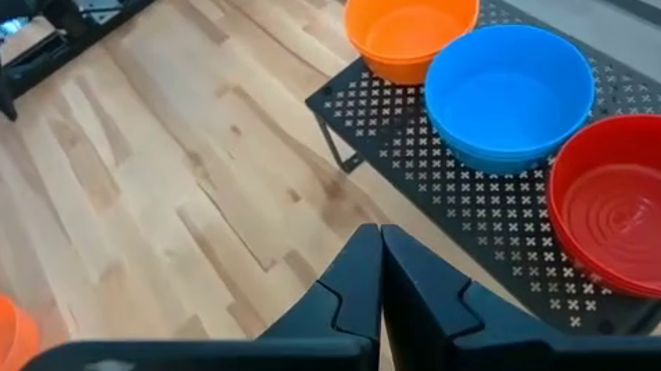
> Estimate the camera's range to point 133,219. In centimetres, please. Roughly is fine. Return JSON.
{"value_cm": 59}
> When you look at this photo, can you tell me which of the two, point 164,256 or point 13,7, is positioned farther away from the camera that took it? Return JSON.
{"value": "point 164,256"}
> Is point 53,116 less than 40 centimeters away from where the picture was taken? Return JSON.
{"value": false}
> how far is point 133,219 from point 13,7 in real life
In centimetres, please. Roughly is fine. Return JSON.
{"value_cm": 28}
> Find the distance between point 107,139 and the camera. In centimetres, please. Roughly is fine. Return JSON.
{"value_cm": 67}
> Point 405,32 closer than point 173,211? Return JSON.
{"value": true}
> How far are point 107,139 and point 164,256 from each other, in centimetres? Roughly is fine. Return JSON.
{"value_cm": 23}
